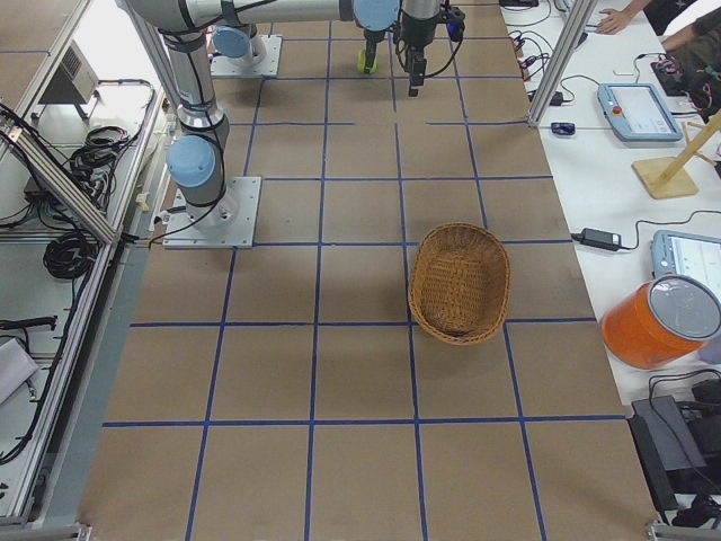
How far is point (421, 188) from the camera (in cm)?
127.8
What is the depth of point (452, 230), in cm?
113.1
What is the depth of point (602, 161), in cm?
143.8
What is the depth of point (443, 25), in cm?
85.5
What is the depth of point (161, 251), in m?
1.18
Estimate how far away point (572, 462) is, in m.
0.90
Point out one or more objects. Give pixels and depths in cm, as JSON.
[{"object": "aluminium frame post", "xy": [576, 28], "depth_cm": 110.8}, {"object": "teach pendant tablet", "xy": [634, 112], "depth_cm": 152.5}, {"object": "wooden stand", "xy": [661, 178], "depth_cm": 137.4}, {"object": "orange bucket", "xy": [661, 320], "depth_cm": 92.1}, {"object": "black power adapter", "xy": [590, 237], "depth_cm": 125.6}]
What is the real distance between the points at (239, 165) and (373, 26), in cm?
75.6
